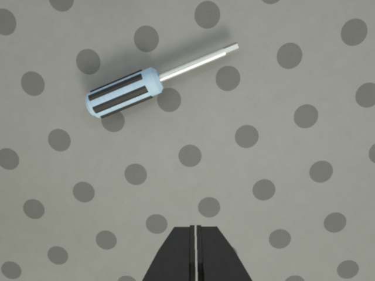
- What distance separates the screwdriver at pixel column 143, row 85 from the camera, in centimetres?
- 18.2 centimetres.
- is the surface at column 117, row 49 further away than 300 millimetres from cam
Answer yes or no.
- No.
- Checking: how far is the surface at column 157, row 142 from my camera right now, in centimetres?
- 21.1 centimetres.
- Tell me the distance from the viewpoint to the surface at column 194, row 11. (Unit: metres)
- 0.190 metres.
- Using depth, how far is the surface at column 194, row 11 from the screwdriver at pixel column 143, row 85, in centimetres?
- 6.5 centimetres.
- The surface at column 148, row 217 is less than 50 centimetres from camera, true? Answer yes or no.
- Yes.
